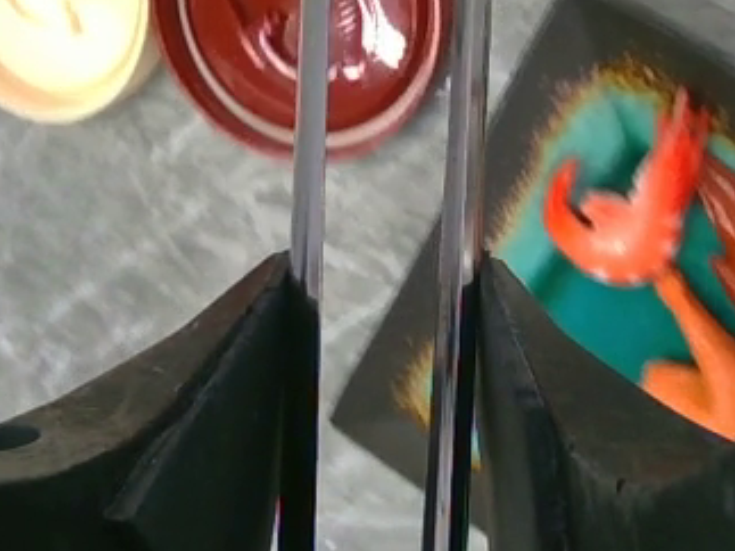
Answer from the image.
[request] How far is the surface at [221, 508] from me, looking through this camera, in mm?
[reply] 100 mm.
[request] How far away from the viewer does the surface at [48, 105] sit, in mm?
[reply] 381 mm.
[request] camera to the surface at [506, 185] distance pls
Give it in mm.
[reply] 309 mm.
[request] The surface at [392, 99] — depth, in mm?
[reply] 323 mm.
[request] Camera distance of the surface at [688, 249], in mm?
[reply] 298 mm.
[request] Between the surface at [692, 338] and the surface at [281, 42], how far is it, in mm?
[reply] 184 mm.
